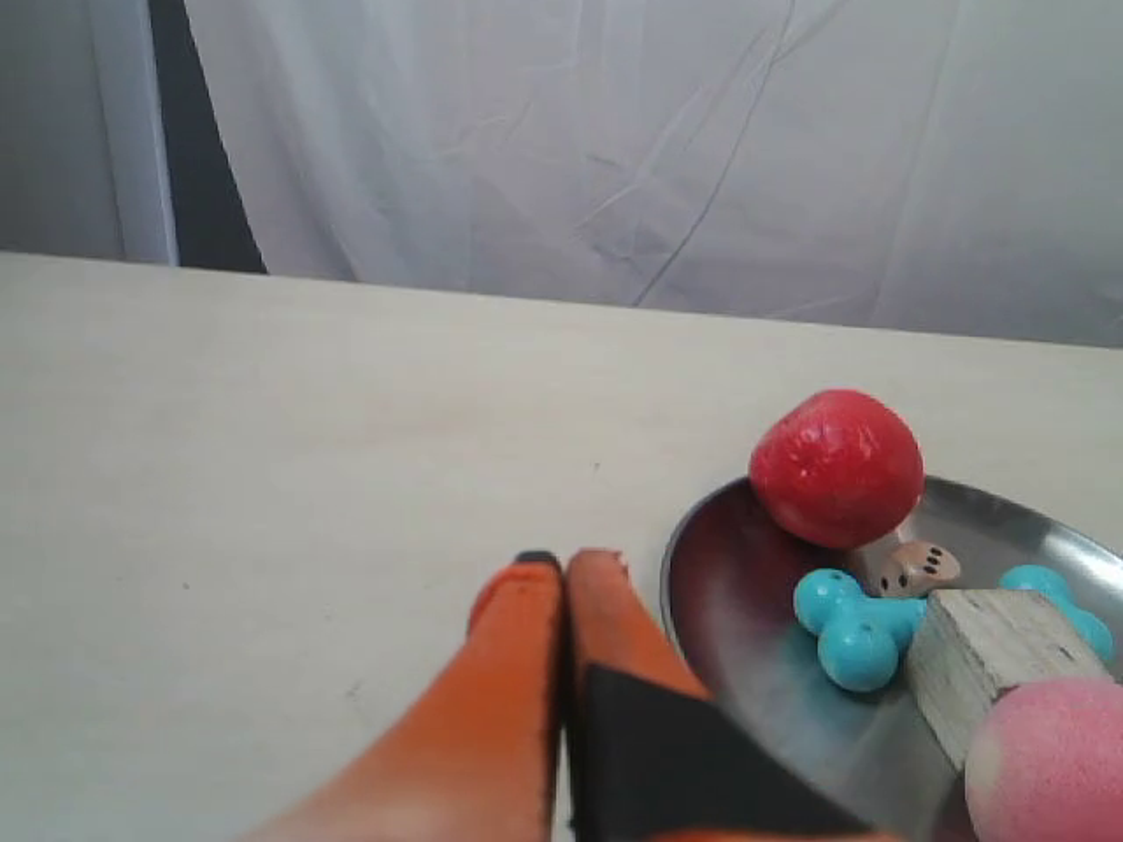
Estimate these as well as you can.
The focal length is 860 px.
Operator: What translation vector, in mm, points from the camera to the apple? Axes: x right, y down, z forward.
Robot: (132, 43, 412)
